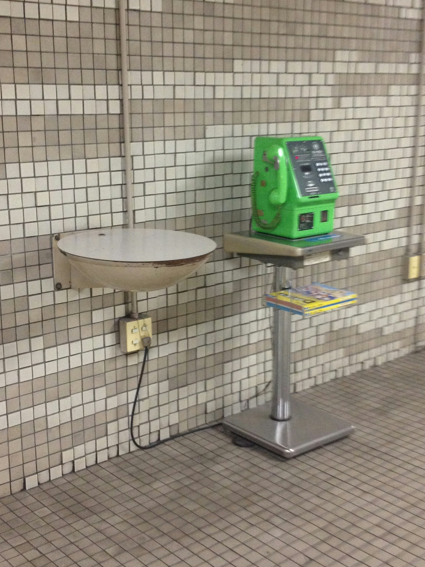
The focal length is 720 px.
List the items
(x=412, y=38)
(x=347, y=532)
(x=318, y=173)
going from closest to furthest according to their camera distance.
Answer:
(x=347, y=532) < (x=318, y=173) < (x=412, y=38)

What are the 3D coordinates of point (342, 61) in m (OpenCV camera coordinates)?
(0.64, -1.10, 3.53)

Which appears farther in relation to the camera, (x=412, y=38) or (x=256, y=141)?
(x=412, y=38)

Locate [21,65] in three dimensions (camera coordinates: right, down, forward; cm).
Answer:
(-66, -76, 247)

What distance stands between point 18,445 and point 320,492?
3.81 ft

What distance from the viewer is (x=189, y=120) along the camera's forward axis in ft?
9.79

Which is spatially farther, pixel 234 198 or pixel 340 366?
pixel 340 366

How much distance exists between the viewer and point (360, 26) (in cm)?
357

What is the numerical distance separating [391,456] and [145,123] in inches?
67.5

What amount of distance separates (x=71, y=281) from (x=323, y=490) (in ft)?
4.10

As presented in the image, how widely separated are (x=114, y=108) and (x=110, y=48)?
22cm

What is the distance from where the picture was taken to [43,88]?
2.54 metres

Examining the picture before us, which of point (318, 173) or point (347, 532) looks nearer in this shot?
point (347, 532)

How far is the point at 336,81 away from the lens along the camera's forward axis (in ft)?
11.6

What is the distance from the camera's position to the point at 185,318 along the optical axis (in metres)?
3.14

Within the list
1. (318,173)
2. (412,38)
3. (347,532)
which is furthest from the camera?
(412,38)

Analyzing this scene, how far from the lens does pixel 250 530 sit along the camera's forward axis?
2.51 meters

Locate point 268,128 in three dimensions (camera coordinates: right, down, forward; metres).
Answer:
(0.26, -0.71, 3.29)

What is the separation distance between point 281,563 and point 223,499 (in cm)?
42

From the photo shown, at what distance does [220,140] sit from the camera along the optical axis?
312cm

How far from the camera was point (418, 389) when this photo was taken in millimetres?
3744

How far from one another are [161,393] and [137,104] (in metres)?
1.23

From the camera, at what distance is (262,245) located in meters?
2.89
